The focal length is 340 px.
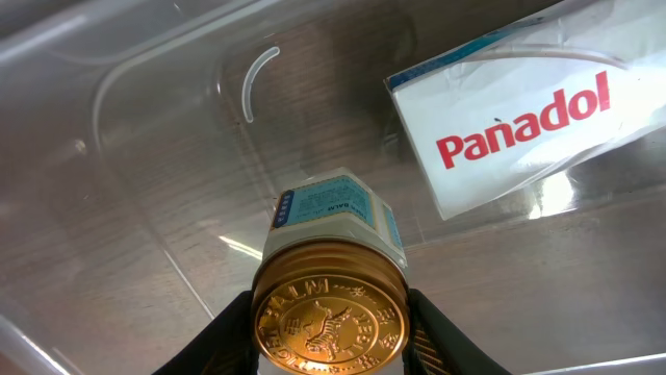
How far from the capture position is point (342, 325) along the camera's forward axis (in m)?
0.079

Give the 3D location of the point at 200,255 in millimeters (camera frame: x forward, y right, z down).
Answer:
(176, -70, 35)

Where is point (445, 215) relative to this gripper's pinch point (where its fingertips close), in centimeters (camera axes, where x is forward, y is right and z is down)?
(2.7, 4.1, -2.4)

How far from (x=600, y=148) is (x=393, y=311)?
0.272 ft

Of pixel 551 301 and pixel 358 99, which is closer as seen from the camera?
pixel 358 99

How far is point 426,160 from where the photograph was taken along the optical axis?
0.110m

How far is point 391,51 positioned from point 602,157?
10.0cm

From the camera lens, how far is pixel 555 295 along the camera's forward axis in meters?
0.178

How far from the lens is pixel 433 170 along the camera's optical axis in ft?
0.364

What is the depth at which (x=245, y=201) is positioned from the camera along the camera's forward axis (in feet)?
0.520

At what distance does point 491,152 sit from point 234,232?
0.398 ft

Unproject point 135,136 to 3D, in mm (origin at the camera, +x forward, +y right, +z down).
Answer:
(146, -86, -22)

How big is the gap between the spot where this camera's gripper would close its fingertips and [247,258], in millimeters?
92

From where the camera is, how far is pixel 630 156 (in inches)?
5.49

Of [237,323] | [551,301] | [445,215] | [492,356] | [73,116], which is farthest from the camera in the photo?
[492,356]

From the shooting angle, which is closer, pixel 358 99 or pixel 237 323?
pixel 237 323

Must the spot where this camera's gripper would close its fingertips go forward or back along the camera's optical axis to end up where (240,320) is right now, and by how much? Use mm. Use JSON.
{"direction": "back", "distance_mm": 17}

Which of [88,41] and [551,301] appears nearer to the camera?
[88,41]

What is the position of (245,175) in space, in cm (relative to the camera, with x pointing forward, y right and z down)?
(15.2, -4.0, -0.6)

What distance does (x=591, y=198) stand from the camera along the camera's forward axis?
15.0cm

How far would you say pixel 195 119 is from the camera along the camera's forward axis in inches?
5.54

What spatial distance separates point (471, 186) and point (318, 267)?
2.52 inches

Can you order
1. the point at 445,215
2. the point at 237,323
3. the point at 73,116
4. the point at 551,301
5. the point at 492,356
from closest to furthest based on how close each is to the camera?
1. the point at 237,323
2. the point at 445,215
3. the point at 73,116
4. the point at 551,301
5. the point at 492,356

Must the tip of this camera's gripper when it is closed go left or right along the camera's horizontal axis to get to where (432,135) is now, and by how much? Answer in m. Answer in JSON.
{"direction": "right", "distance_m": 0.031}

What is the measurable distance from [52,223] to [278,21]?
6.09 inches

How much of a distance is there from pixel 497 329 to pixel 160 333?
0.203 m

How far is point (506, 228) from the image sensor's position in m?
0.159
